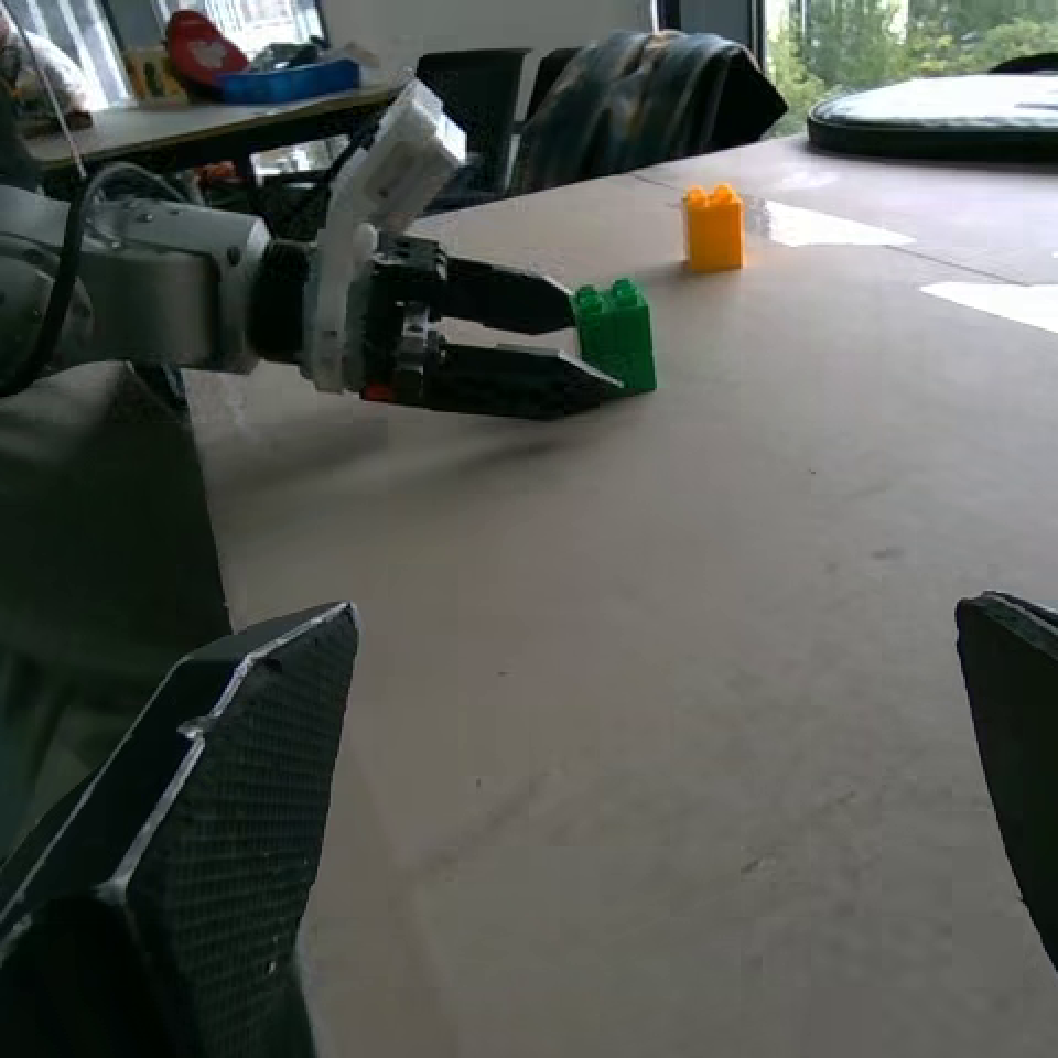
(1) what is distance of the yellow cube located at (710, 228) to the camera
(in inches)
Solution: Maybe 19.7 inches.
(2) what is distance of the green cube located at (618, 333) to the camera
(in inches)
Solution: Maybe 14.2 inches.
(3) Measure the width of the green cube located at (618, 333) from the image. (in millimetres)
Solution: The green cube located at (618, 333): about 30 millimetres.
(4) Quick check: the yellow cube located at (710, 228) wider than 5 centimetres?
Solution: No.
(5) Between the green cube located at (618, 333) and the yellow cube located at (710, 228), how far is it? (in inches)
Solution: Approximately 6.9 inches.
